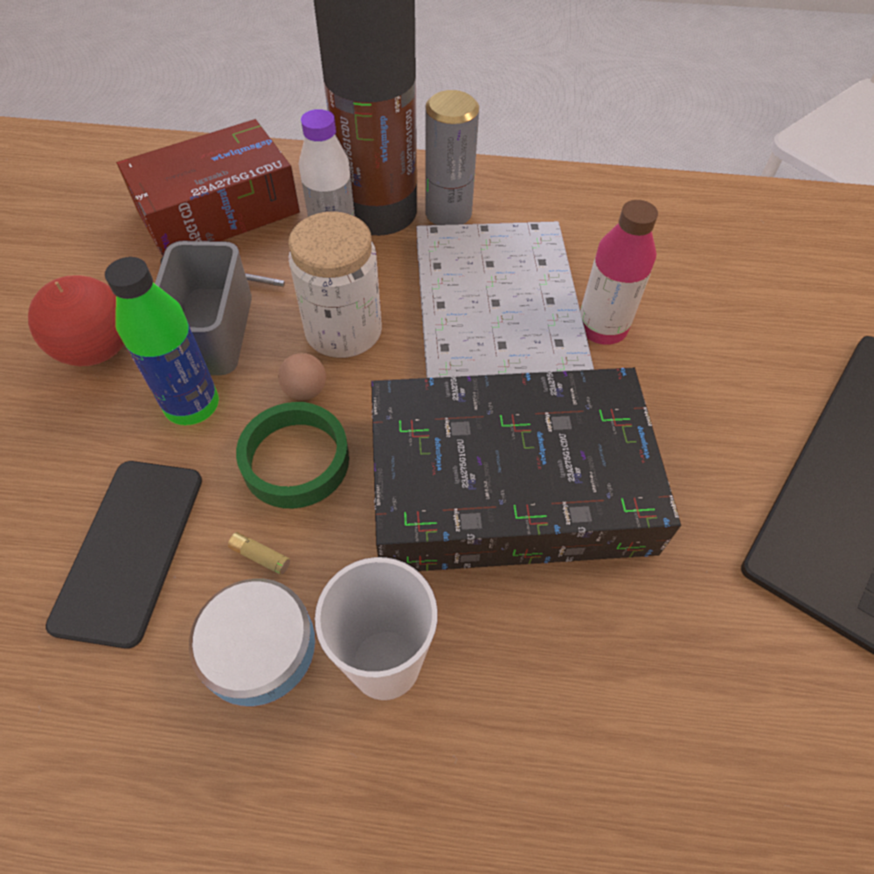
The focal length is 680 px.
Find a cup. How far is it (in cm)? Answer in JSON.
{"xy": [378, 625], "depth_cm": 50.5}
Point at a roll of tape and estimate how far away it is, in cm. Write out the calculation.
Location: (276, 423)
Edge pixels: (243, 477), (344, 432)
Size in the image = √((344 − 243)² + (477 − 432)²) = 111 px
Physical size ≈ 9.2 cm
Depth = focal length × physical size / size in the image = 680 × 9.2 / 111 = 56.4 cm
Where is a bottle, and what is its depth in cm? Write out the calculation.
Location: (323, 166)
Edge pixels: (299, 166), (348, 160)
Size in the image = √((348 − 299)² + (166 − 160)²) = 49 px
Physical size ≈ 4.7 cm
Depth = focal length × physical size / size in the image = 680 × 4.7 / 49 = 65.2 cm
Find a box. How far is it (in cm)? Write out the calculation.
Location: (211, 186)
Edge pixels: (137, 211), (289, 163)
Size in the image = √((289 − 137)² + (211 − 163)²) = 159 px
Physical size ≈ 16.1 cm
Depth = focal length × physical size / size in the image = 680 × 16.1 / 159 = 68.9 cm
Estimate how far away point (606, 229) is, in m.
0.77
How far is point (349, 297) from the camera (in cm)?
59.2
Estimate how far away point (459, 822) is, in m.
0.45
